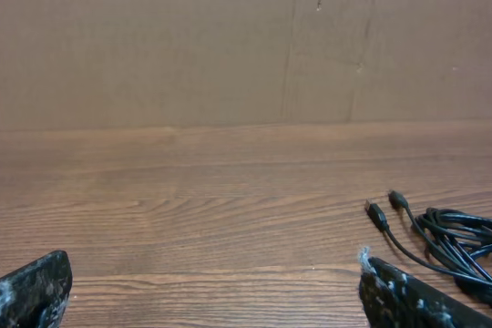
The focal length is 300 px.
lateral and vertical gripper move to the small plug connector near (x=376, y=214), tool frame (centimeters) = 19 to the right, then 14 down
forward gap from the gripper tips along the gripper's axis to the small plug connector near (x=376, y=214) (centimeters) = 22
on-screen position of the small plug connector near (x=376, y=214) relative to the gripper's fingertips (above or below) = above
